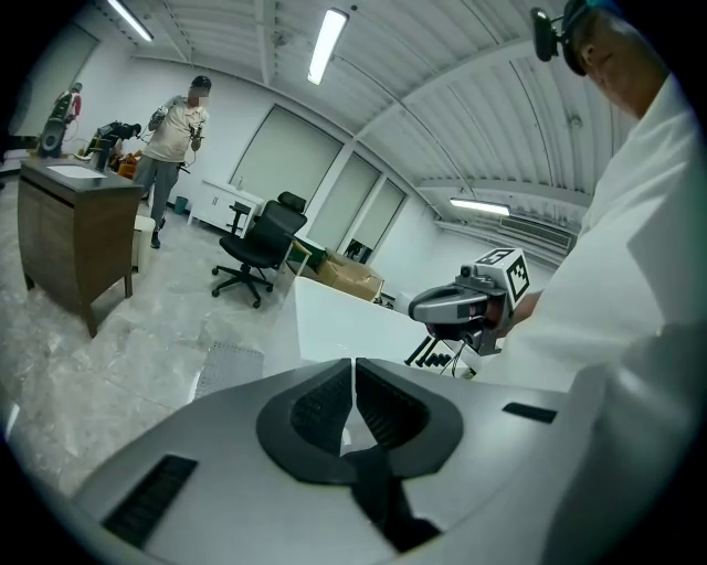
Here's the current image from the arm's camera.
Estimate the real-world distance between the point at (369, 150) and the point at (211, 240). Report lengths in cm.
319.3 cm
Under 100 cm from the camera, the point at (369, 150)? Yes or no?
No
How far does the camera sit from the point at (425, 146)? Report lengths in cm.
206.2 cm
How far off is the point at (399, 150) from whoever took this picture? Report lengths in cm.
253.6 cm
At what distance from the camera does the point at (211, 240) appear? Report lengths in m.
1.923 m
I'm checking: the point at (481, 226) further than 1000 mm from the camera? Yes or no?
Yes
